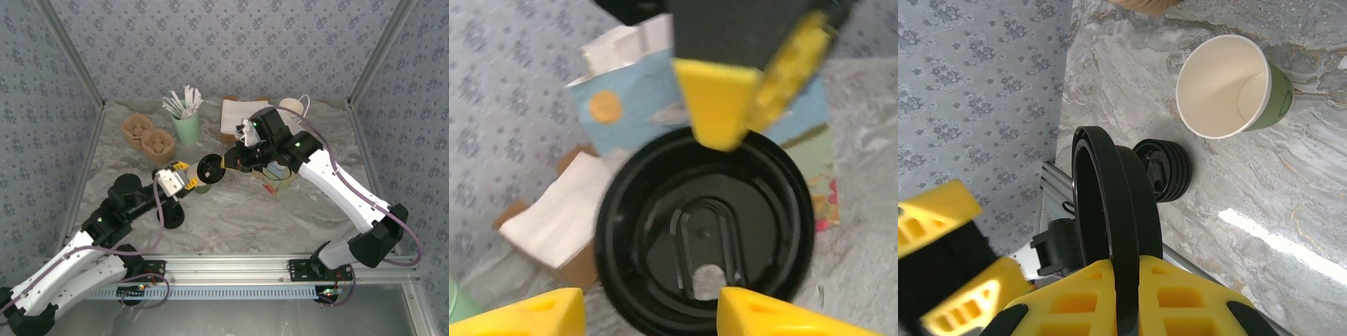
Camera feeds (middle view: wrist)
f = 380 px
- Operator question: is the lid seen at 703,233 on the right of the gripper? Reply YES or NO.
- YES
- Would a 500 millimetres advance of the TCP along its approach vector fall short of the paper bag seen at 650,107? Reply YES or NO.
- NO
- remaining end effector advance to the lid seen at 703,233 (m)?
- About 0.064 metres along the axis.
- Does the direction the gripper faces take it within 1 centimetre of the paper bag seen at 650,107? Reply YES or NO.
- NO
